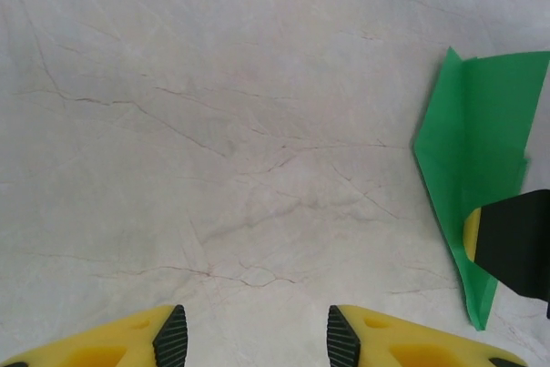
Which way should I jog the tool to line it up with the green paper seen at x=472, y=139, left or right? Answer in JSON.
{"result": "right"}
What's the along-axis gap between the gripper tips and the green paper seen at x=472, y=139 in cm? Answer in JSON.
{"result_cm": 18.9}
